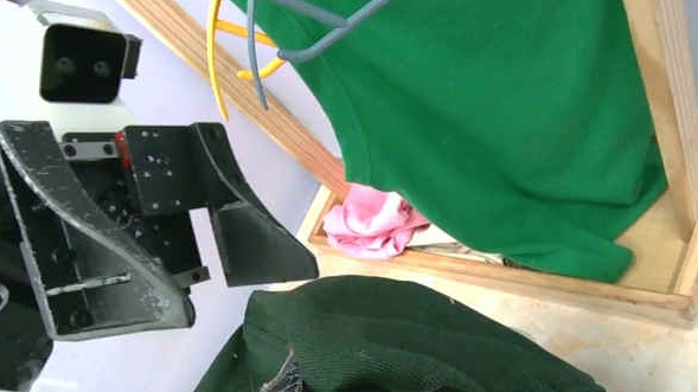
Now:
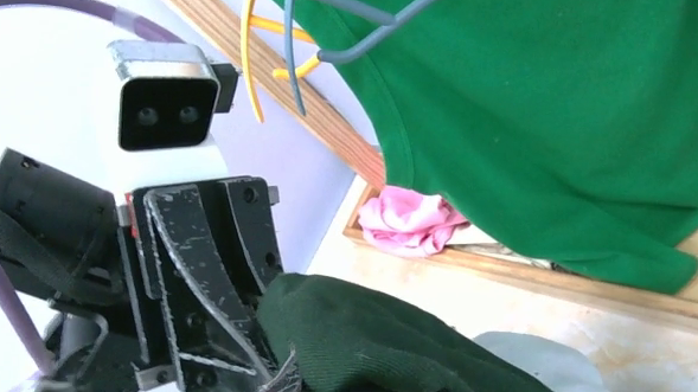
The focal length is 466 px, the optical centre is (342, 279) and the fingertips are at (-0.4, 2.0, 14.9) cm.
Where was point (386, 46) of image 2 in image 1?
[341, 50]
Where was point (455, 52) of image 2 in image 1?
[404, 56]
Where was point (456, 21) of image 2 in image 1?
[404, 28]
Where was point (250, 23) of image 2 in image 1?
[215, 26]
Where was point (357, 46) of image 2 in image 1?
[313, 47]
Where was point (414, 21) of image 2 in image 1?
[365, 26]
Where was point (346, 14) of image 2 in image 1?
[303, 18]
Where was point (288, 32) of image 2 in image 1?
[251, 35]
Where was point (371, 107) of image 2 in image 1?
[329, 106]
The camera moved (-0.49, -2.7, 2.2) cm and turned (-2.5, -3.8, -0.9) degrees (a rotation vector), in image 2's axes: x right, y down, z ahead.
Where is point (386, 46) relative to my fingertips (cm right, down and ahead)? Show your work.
In image 1: (341, 50)
Lens distortion: small
Corrected for the turn = (341, 50) rotated by (2.5, 3.8, 0.9) degrees = (376, 24)
Parallax in y = 24 − 46 = -22 px
Pixels from centre = 24 − 279 = -255 px
Depth = (focal length × move down − pixels from centre × move ahead) / parallax = (466 × (-2.7) − (-255) × 2.2) / (-22) = (-1258.2 − (-561)) / (-22) = -697.2 / (-22) = 31.7 cm
Right of the camera ≈ 3.1 cm
Down from the camera ≈ -16.0 cm
From the fingertips = (right, down, depth) − fingertips = (3.1, -16.0, 31.7) − (-0.4, 2.0, 14.9) = (3.5, -18.0, 16.8) cm
Between the fingers? no
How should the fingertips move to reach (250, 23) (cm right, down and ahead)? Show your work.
In image 1: (215, 26)
Lens distortion: small
Corrected for the turn = (215, 26) rotated by (2.5, 3.8, 0.9) degrees = (249, 1)
Parallax in y = 1 − 23 = -22 px
Pixels from centre = 1 − 279 = -278 px
Depth = (focal length × move down − pixels from centre × move ahead) / parallax = (466 × (-2.7) − (-278) × 2.2) / (-22) = (-1258.2 − (-611.6)) / (-22) = -646.6 / (-22) = 29.4 cm
Right of the camera ≈ -5.9 cm
Down from the camera ≈ -16.4 cm
From the fingertips = (right, down, depth) − fingertips = (-5.9, -16.4, 29.4) − (-0.4, 2.0, 14.9) = (-5.5, -18.4, 14.5) cm
Between the fingers? no
